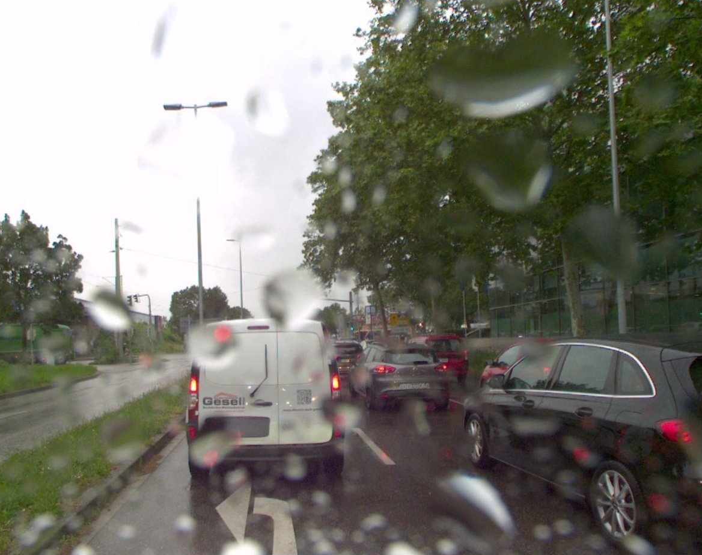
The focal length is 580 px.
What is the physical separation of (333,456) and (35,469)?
125 inches

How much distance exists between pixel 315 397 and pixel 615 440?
281 centimetres

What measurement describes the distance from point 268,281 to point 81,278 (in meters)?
30.0

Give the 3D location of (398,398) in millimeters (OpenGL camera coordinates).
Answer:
(902, -2510, -12216)

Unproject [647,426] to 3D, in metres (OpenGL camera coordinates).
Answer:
(1.93, -1.00, -4.13)

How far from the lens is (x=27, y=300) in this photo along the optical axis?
2866cm

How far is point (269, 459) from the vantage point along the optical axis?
5.84 meters

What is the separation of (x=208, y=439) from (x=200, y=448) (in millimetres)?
126

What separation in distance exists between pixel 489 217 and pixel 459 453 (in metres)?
14.8

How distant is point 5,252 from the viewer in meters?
28.7

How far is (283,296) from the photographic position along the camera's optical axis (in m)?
6.17

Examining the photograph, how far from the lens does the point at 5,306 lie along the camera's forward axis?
32.5 m

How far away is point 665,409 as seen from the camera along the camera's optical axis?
4.09 metres

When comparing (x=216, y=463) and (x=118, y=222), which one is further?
(x=118, y=222)

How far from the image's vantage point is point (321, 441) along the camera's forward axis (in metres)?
6.01

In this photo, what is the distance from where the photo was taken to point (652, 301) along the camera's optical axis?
4689 centimetres

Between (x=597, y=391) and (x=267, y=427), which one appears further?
(x=267, y=427)

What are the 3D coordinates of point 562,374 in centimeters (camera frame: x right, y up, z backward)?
(179, -85, -534)

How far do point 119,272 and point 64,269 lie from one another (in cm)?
2124

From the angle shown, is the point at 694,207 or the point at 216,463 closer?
the point at 216,463

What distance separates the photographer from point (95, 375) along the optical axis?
30.5 metres

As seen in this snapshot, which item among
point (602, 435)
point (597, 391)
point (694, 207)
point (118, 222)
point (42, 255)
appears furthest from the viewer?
point (118, 222)

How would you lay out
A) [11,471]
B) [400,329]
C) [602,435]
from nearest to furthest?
[602,435] < [11,471] < [400,329]
